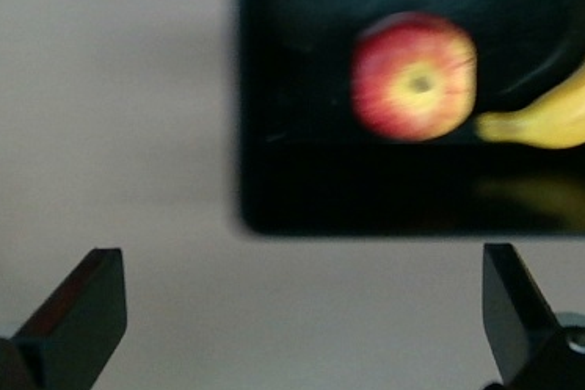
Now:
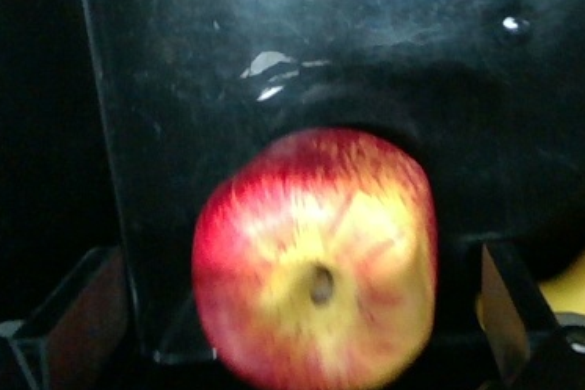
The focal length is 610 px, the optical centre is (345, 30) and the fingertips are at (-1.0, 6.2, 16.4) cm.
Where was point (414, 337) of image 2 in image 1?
[461, 113]
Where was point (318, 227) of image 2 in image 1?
[428, 54]
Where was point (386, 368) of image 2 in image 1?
[446, 126]
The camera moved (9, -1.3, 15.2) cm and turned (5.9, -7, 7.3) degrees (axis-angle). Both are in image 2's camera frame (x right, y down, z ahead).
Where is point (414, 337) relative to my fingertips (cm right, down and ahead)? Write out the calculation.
In image 1: (461, 113)
Lens distortion: small
Without the rotation = (461, 113) rotated by (-5.9, 7, -7.3) degrees = (558, 161)
Parallax in y = 161 − 337 = -176 px
Pixels from centre = 161 − 30 = 131 px
Depth = (focal length × move down − pixels from centre × move ahead) / parallax = (610 × (-1.3) − 131 × 15.2) / (-176) = (-793 − 1991.2) / (-176) = -2784.2 / (-176) = 15.8 cm
Right of the camera = (x − centre x) × depth / focal length = (414 − 345) × 15.8 / 610 = 1.8 cm
Down from the camera = (y − centre y) × depth / focal length = (337 − 30) × 15.8 / 610 = 8.0 cm
From the fingertips = (right, down, depth) − fingertips = (1.8, 8.0, 15.8) − (-1.0, 6.2, 16.4) = (2.8, 1.8, -0.6) cm
Between the fingers? no
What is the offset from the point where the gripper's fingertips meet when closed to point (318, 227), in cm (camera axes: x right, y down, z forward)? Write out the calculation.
In image 1: (428, 54)
Lens distortion: small
Without the rotation = (428, 54) rotated by (-5.9, 7, -7.3) degrees = (513, 103)
Parallax in x = 513 − 318 = 195 px
Pixels from centre = 513 − 345 = 168 px
Depth = (focal length × move right − pixels from centre × move ahead) / parallax = (610 × 9 − 168 × 15.2) / 195 = (5490 − 2553.6) / 195 = 2936.4 / 195 = 15.1 cm
Right of the camera = (x − centre x) × depth / focal length = (318 − 345) × 15.1 / 610 = -0.7 cm
Down from the camera = (y − centre y) × depth / focal length = (227 − 30) × 15.1 / 610 = 4.9 cm
From the fingertips = (right, down, depth) − fingertips = (-0.7, 4.9, 15.1) − (-1.0, 6.2, 16.4) = (0.3, -1.3, -1.3) cm
Between the fingers? maybe
